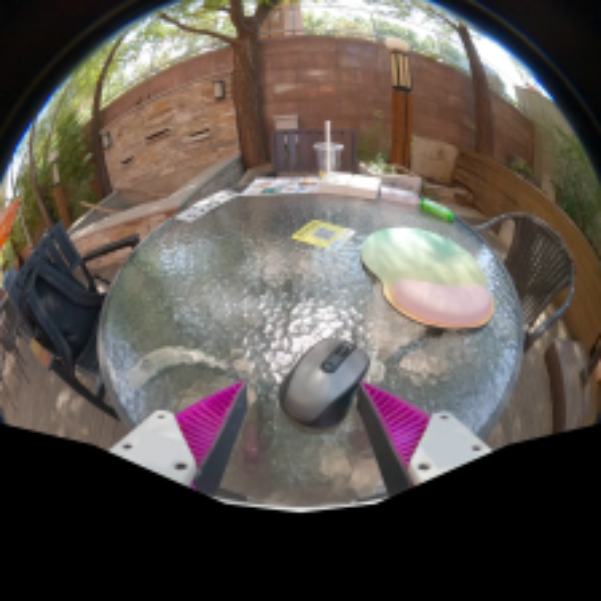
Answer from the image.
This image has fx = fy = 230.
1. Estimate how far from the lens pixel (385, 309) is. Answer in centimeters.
27.4 centimeters or so.
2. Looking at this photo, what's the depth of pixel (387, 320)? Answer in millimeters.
The camera is 262 millimeters from pixel (387, 320).
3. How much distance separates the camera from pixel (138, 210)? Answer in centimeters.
Its depth is about 156.6 centimeters.
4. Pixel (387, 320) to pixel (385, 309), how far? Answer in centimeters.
It comes to 1.7 centimeters.
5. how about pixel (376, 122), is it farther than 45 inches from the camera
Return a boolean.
true
